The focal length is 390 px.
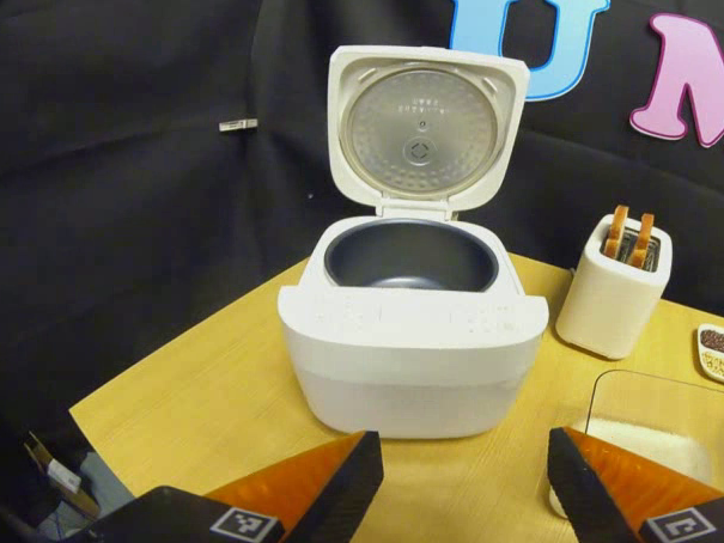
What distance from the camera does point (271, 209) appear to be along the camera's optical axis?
987 millimetres

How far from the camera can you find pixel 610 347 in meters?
0.423

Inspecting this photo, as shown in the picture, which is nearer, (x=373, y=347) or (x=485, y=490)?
(x=373, y=347)

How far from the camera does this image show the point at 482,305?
10.84 inches

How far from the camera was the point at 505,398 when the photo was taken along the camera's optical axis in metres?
0.298

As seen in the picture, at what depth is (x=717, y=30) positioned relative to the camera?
1.012 feet

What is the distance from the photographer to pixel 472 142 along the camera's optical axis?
443 mm

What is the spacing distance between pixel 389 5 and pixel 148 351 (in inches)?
43.72

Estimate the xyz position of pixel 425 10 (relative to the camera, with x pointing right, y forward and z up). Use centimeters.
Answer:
(8.9, 61.9, 61.9)

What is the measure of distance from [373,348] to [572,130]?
1.954 feet

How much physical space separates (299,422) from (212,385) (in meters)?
0.133

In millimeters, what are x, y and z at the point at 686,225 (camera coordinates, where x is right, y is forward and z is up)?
(585, 511, 98)

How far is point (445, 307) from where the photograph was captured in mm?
276

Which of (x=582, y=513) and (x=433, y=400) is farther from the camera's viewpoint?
(x=433, y=400)

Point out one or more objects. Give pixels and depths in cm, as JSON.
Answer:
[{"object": "white rice cooker", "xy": [411, 364], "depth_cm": 26.5}, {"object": "wooden table", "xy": [195, 400], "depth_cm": 42.7}]

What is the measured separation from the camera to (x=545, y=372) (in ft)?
1.439

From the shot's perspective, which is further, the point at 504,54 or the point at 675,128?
the point at 504,54

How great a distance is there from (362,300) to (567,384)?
31.6cm
